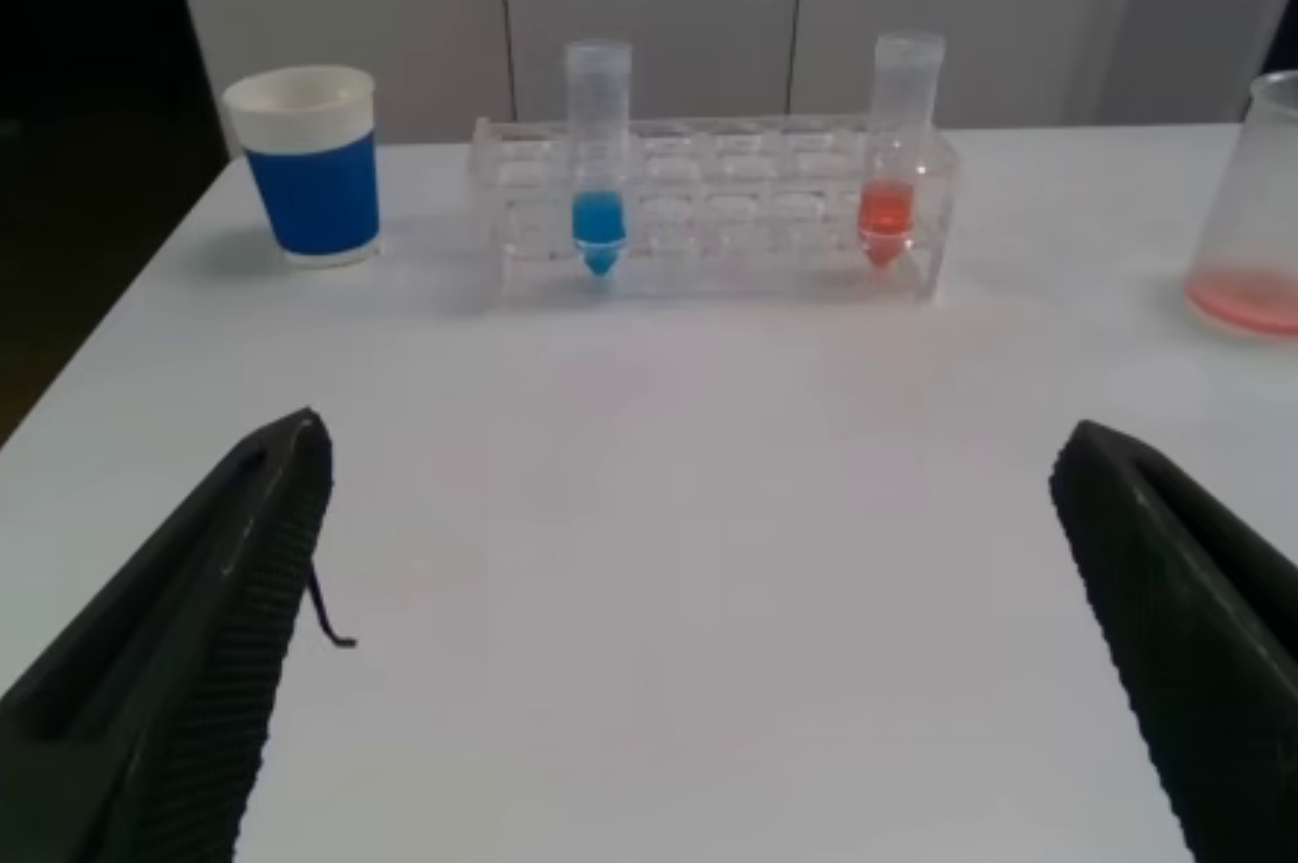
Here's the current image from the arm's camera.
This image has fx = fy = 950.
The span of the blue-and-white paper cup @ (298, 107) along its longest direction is 108 mm.
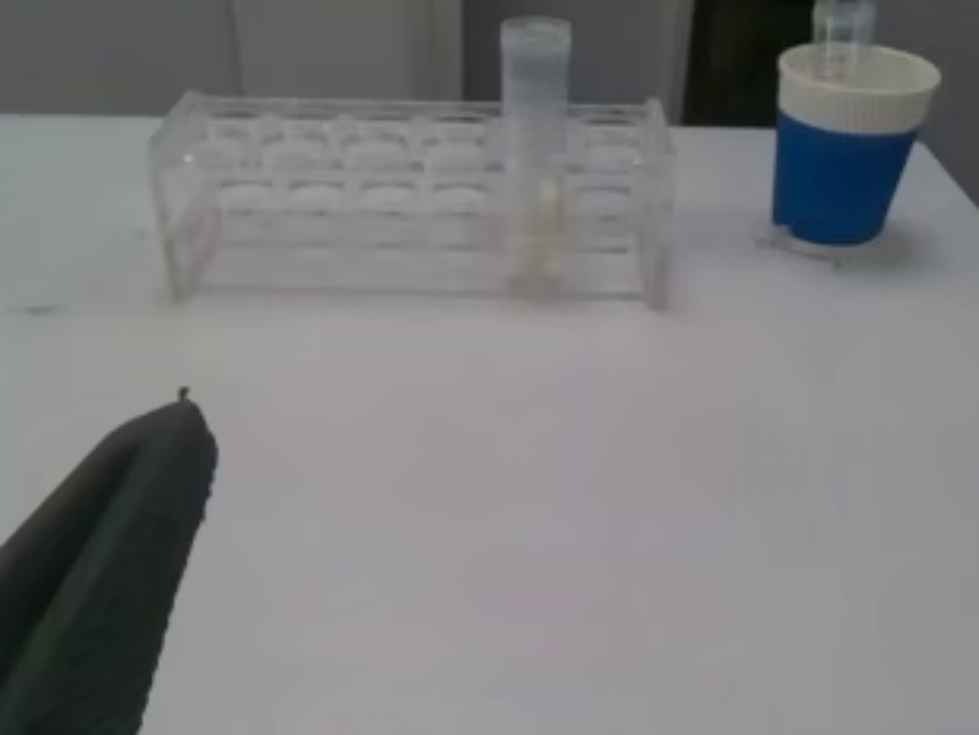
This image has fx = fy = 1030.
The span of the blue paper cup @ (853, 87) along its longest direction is 98 mm.
